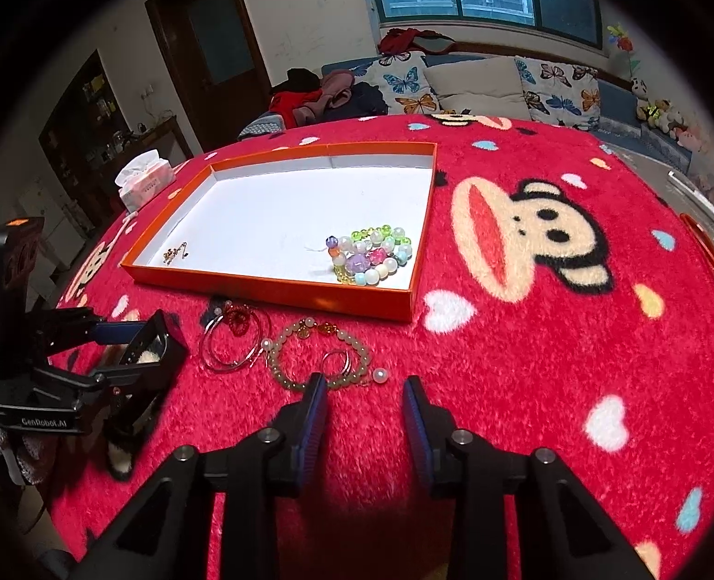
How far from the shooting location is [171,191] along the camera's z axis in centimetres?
41.8

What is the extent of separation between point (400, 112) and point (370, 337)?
153.7cm

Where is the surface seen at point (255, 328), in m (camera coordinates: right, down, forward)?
(-0.068, 0.025, 0.181)

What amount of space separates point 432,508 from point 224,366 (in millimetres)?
144

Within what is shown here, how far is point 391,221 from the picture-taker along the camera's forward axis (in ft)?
0.72

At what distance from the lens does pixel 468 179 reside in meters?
0.24

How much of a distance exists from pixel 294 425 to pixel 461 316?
113mm

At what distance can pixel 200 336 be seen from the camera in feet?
0.59

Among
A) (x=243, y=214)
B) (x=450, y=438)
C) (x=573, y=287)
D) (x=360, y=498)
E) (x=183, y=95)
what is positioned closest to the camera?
(x=450, y=438)

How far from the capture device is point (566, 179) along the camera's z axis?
221 millimetres

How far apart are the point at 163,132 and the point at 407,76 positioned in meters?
1.97

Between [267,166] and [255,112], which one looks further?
[255,112]

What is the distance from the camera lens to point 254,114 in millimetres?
1962

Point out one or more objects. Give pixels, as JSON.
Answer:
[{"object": "bead bracelet", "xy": [316, 356]}]

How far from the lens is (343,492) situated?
0.344 ft

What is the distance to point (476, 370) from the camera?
0.438 feet

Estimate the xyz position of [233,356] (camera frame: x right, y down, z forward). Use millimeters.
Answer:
(-80, 42, 168)

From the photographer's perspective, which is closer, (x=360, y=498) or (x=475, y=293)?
(x=360, y=498)
